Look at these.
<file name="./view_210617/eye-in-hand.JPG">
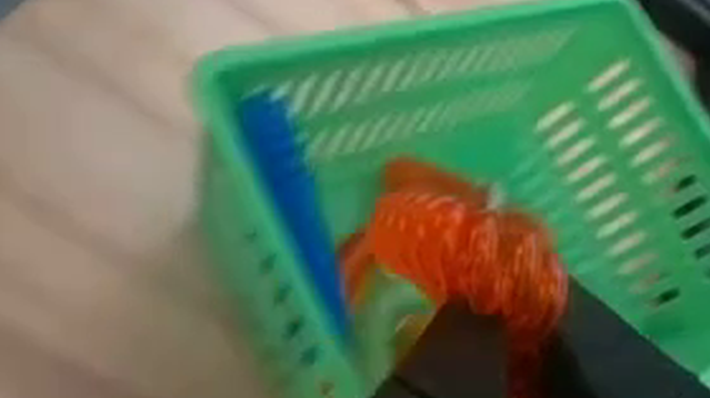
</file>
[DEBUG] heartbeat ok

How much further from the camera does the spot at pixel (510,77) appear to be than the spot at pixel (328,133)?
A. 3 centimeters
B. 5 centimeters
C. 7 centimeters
A.

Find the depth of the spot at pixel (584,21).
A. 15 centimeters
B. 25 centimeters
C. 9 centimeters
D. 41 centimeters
B.

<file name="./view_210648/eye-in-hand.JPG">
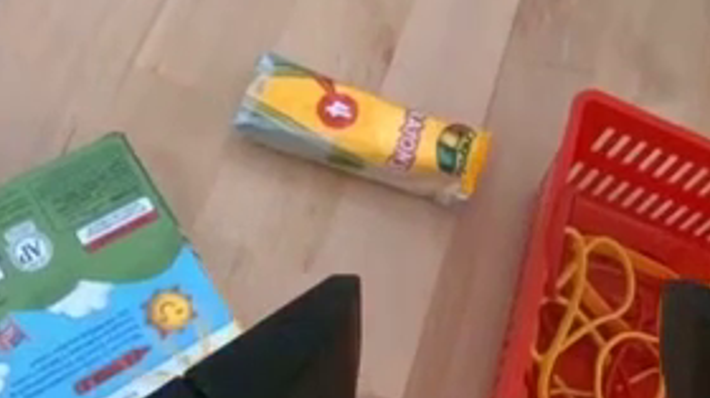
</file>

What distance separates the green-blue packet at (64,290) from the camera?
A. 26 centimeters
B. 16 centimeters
A.

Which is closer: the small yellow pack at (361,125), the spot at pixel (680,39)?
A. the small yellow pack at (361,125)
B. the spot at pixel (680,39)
A.

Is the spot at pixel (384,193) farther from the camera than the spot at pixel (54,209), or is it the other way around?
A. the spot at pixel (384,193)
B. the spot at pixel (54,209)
A.

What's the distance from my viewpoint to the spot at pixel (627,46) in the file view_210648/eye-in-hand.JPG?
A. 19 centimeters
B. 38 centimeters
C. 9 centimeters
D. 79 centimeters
B.

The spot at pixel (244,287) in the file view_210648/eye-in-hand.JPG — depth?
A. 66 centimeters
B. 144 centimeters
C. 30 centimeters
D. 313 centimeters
C.

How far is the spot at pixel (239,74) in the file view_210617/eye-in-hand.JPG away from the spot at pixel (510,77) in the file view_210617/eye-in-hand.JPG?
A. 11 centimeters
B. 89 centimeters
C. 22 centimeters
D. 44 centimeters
A.

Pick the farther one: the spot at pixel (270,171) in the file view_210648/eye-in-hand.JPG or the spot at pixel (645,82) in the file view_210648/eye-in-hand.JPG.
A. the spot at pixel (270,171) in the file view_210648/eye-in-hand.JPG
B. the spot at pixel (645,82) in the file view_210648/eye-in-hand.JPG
B.

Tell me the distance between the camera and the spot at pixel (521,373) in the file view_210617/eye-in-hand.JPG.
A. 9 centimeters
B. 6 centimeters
A.

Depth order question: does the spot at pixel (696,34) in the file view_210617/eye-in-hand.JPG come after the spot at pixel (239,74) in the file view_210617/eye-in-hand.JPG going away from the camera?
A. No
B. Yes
B.

